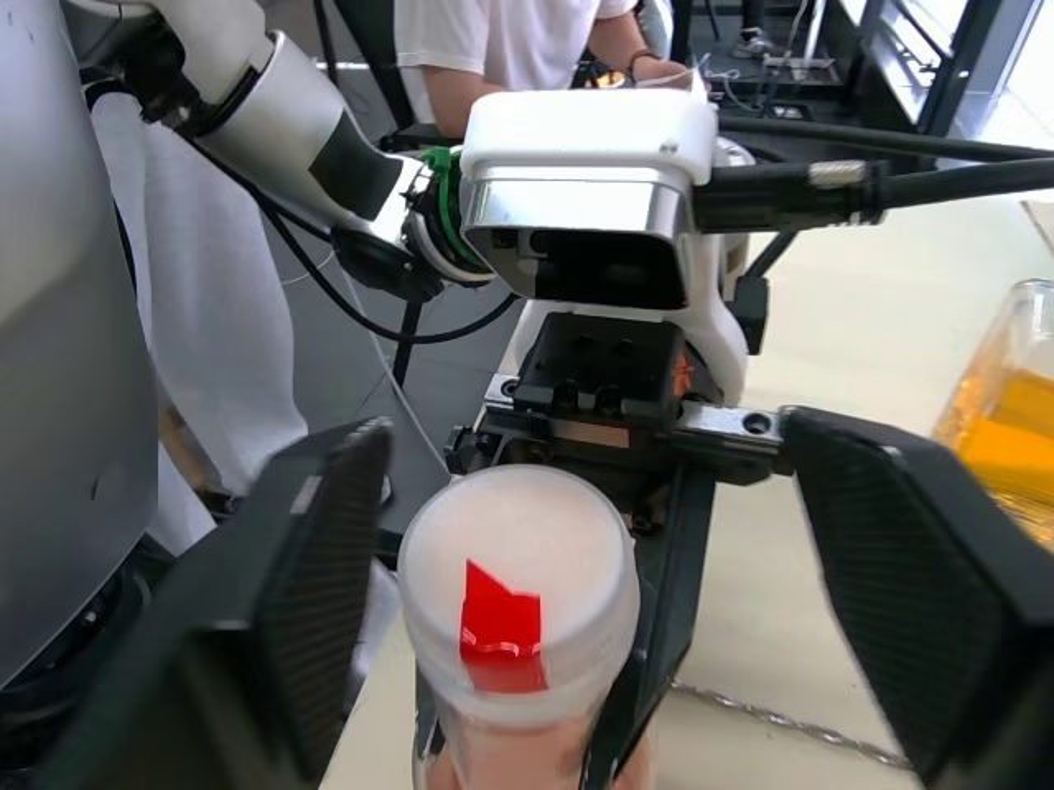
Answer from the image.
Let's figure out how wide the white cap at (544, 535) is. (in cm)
3.6 cm
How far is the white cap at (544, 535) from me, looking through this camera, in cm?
10.6 cm
